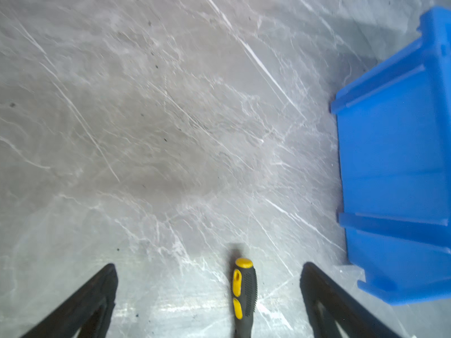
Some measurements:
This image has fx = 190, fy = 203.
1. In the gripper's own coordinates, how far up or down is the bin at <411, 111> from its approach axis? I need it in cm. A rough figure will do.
It's 5cm up in the gripper's frame.
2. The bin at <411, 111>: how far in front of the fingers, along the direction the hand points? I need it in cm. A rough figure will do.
11cm in the pointing direction.
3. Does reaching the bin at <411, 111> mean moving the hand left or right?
Right.
